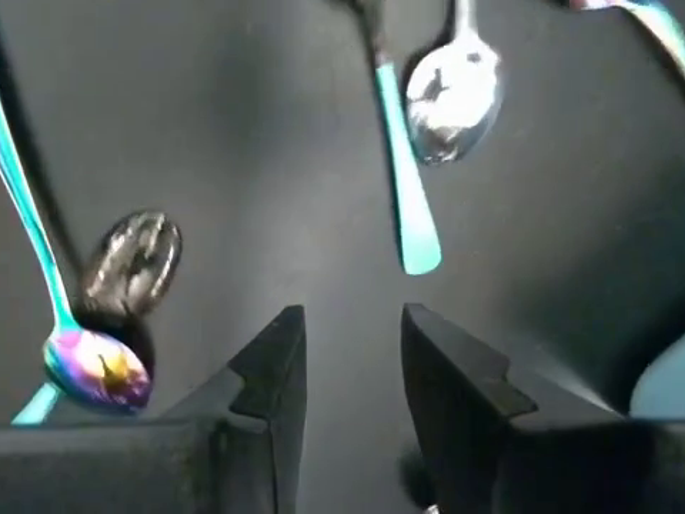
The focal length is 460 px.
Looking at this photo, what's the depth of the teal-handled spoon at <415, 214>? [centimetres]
21.6 cm

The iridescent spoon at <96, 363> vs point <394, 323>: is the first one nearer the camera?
yes

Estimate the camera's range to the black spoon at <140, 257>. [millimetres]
194 mm

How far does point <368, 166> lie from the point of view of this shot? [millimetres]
203 mm

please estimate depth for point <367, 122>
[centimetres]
19.5 cm

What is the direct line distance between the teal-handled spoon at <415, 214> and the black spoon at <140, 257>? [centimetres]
12.4 cm

